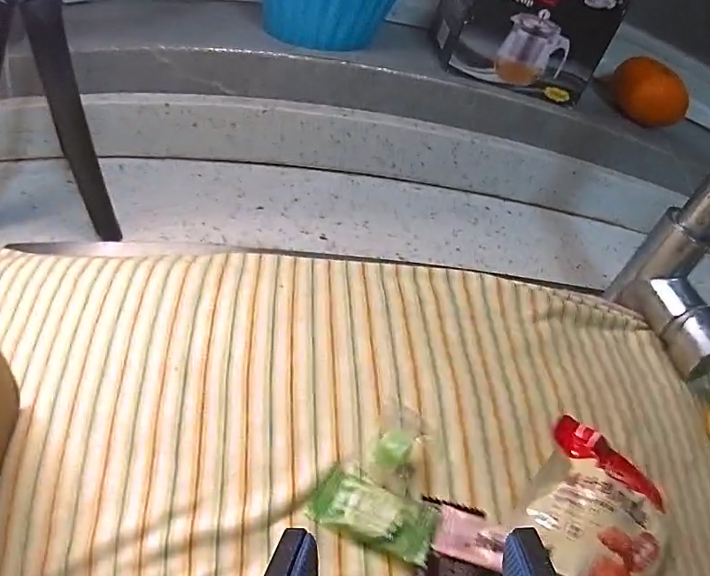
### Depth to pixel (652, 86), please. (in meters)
0.392 meters.

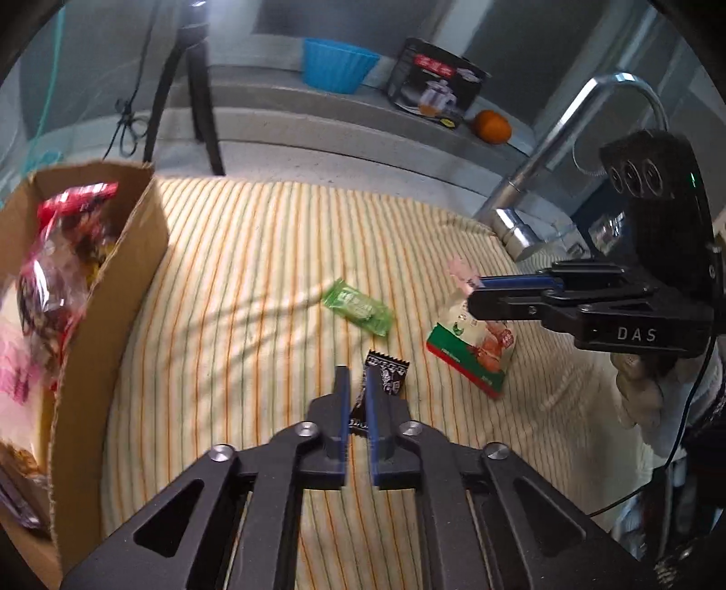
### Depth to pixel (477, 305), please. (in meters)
0.147 meters.

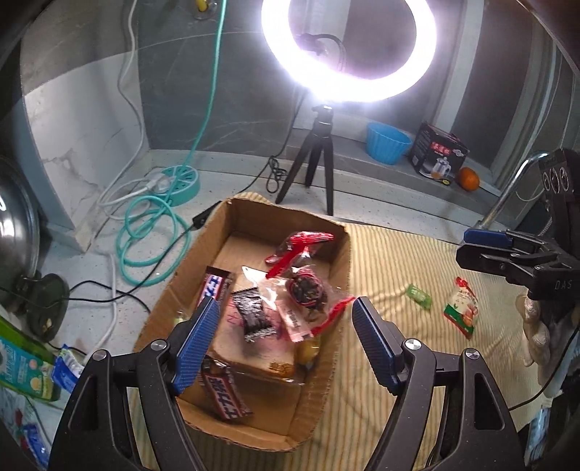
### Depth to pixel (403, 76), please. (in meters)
0.232 meters.

